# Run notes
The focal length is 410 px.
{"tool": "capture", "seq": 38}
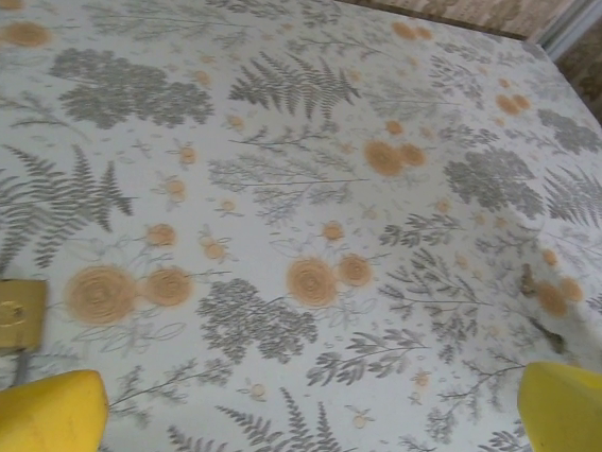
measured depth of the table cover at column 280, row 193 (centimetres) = 35
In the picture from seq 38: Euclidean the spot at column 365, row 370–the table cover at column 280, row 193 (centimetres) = 16
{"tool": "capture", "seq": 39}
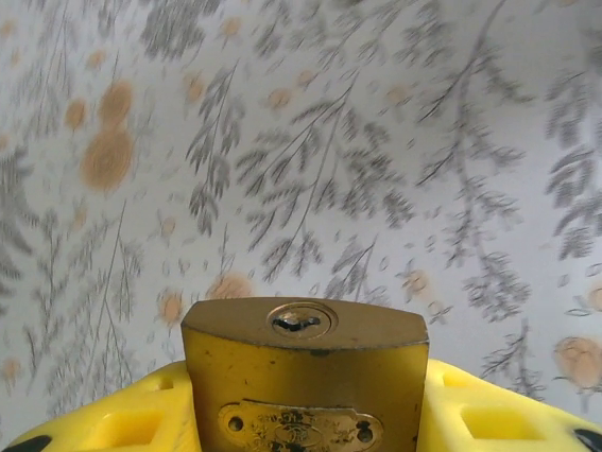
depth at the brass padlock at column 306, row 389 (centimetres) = 7
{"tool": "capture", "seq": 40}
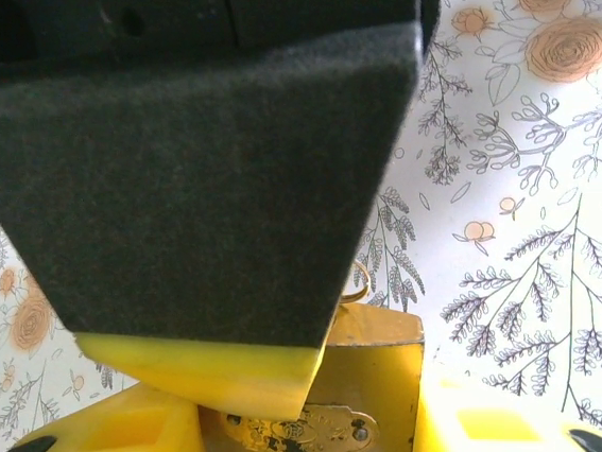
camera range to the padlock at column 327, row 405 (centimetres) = 7
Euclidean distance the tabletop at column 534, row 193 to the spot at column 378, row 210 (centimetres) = 8
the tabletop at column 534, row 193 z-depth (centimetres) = 20
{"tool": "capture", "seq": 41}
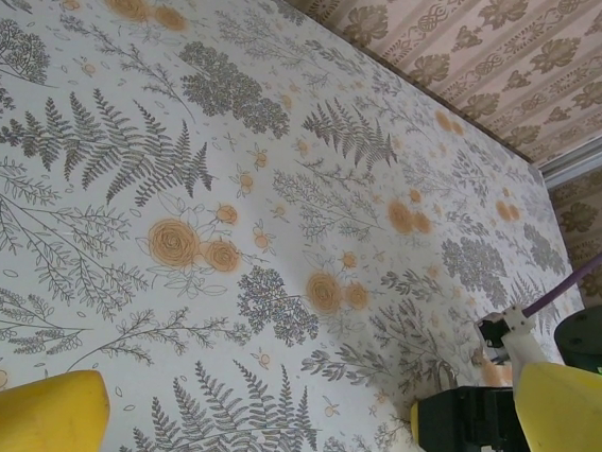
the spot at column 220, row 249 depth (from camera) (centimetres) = 34
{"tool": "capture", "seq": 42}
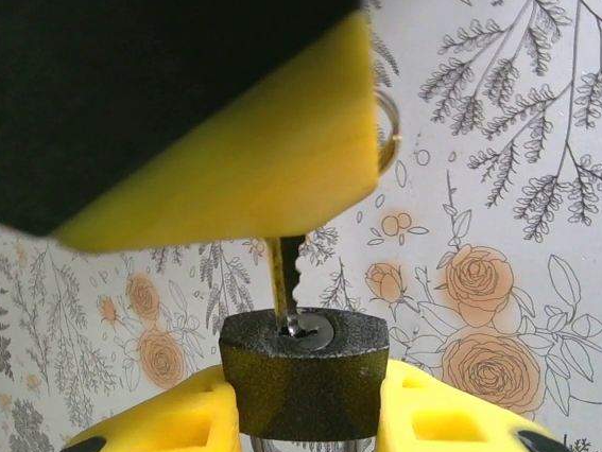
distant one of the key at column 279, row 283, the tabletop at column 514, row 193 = tabletop
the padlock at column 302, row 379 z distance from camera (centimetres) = 7
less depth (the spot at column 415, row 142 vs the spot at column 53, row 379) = spot at column 415, row 142
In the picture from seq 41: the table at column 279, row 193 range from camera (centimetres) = 41
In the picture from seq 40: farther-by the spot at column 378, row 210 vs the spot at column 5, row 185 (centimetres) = 18
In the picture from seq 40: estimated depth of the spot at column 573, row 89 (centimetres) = 20
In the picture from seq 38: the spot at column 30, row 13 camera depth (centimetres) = 36
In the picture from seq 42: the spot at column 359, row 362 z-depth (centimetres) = 7
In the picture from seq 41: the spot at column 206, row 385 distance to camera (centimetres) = 29
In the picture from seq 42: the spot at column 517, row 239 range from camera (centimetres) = 16
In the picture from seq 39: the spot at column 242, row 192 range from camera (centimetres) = 24
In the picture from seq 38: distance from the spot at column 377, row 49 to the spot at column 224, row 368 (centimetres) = 44
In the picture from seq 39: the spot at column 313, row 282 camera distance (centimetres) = 21
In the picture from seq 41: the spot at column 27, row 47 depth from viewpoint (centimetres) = 31
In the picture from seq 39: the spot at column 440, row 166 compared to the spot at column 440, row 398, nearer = spot at column 440, row 398
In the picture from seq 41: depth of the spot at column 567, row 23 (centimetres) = 61
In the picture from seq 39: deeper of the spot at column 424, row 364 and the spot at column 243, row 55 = spot at column 243, row 55
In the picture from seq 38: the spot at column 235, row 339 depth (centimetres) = 27
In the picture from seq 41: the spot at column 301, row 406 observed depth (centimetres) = 33
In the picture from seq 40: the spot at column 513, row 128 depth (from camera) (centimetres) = 21
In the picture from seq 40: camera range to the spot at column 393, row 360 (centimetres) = 7
